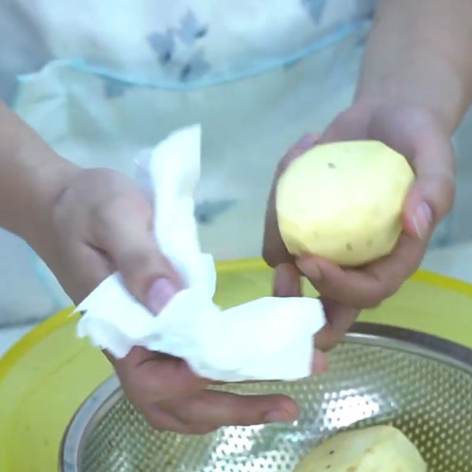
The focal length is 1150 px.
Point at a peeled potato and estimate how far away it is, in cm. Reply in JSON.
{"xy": [343, 201], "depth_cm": 65.5}
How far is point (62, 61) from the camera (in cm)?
82.9
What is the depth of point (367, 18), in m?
0.898
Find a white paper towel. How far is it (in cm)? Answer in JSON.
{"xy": [194, 307], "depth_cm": 57.2}
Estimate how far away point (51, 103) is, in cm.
84.6
